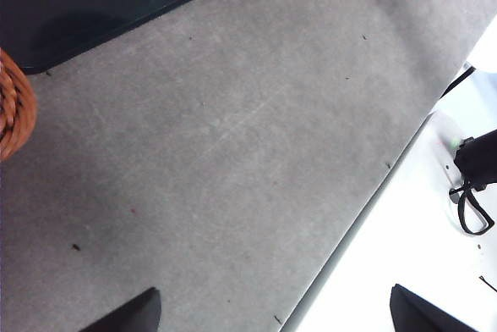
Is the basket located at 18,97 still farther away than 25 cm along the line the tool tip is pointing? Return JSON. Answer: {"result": false}
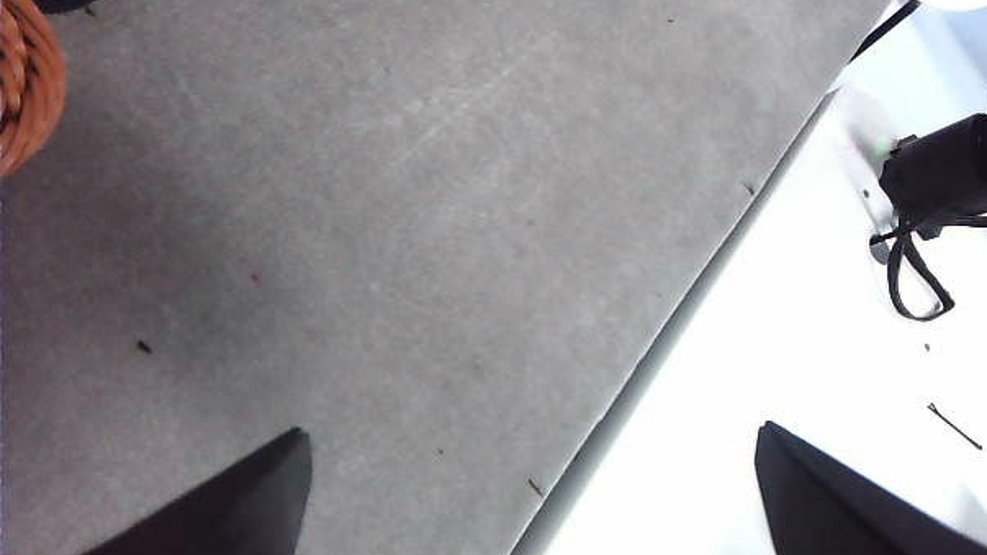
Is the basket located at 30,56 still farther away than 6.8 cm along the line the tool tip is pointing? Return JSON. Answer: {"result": true}
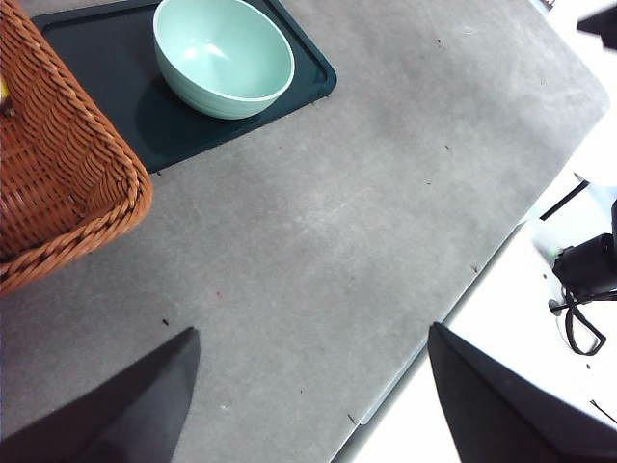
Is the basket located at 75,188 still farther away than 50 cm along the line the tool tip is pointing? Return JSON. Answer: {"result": false}
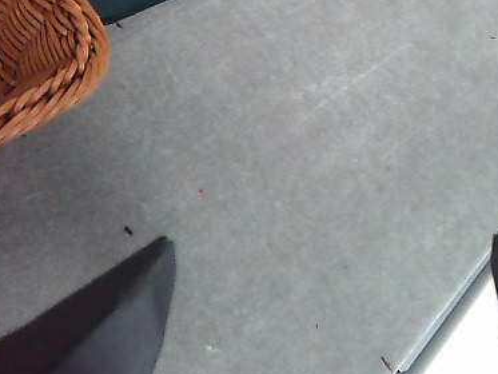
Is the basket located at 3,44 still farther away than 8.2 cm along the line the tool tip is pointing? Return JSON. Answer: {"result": true}
